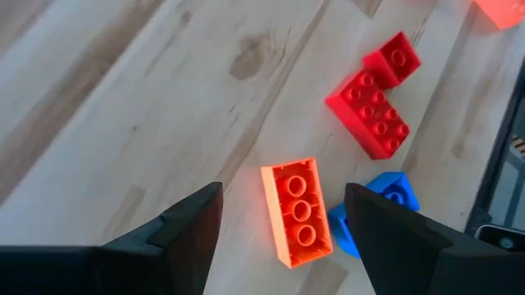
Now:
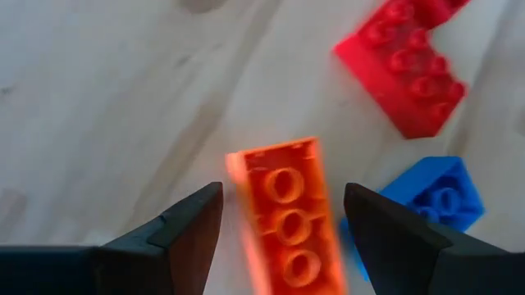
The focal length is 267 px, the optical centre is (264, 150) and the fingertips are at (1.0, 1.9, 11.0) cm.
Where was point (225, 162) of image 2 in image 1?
[260, 172]
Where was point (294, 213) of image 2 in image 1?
[302, 202]
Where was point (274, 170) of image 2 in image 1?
[289, 177]
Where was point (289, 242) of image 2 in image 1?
[299, 219]
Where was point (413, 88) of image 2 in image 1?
[374, 129]
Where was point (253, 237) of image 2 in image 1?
[277, 216]
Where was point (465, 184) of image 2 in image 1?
[407, 191]
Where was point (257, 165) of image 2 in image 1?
[279, 174]
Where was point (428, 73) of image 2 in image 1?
[384, 119]
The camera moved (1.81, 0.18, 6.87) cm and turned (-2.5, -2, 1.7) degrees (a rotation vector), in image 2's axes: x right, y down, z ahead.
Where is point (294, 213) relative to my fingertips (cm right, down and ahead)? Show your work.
In image 1: (302, 202)
Lens distortion: small
With the camera's turn undone = (302, 202) rotated by (2.5, 2, -1.7) degrees = (313, 189)
Shift in y = 189 − 213 = -24 px
Pixels from centre = 189 − 150 = 39 px
Depth = (focal length × move down − pixels from centre × move ahead) / shift = (267 × 0.18 − 39 × 6.87) / (-24) = (48.06 − 267.93) / (-24) = -219.87 / (-24) = 9.2 cm
Right of the camera = (x − centre x) × depth / focal length = (294 − 264) × 9.2 / 267 = 1.0 cm
Down from the camera = (y − centre y) × depth / focal length = (213 − 150) × 9.2 / 267 = 2.2 cm
Offset = (right, down, depth) − fingertips = (1.0, 2.2, 9.2) − (1.0, 1.9, 11.0) = (0.0, 0.3, -1.8) cm
Would the fingertips close on that exact spot? yes
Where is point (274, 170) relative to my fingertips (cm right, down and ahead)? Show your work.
In image 1: (289, 177)
Lens distortion: small
With the camera's turn undone = (289, 177) rotated by (2.5, 2, -1.7) degrees = (299, 164)
Shift in x = 299 − 274 = 25 px
Pixels from centre = 299 − 264 = 35 px
Depth = (focal length × move right − pixels from centre × move ahead) / shift = (267 × 1.81 − 35 × 6.87) / 25 = (483.27 − 240.45) / 25 = 242.82 / 25 = 9.7 cm
Right of the camera = (x − centre x) × depth / focal length = (274 − 264) × 9.7 / 267 = 0.4 cm
Down from the camera = (y − centre y) × depth / focal length = (170 − 150) × 9.7 / 267 = 0.7 cm
Offset = (right, down, depth) − fingertips = (0.4, 0.7, 9.7) − (1.0, 1.9, 11.0) = (-0.6, -1.2, -1.3) cm
Would the fingertips close on that exact spot? maybe
